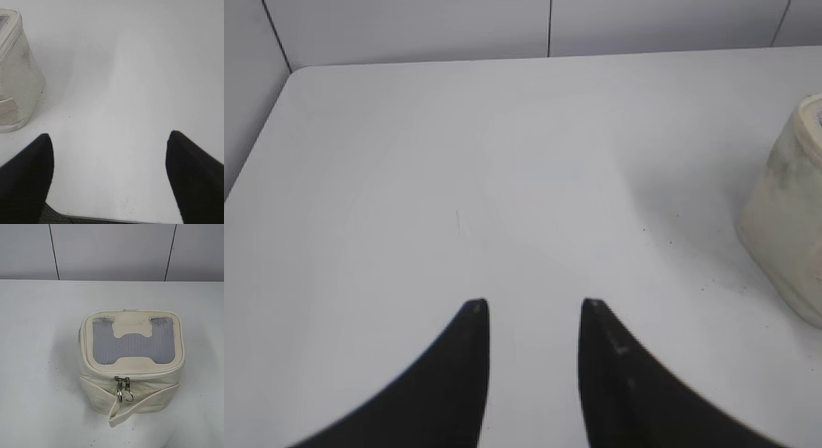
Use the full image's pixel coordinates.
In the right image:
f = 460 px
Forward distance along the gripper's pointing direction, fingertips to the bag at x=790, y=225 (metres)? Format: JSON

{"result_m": 0.245}

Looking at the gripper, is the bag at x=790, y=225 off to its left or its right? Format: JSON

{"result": "right"}

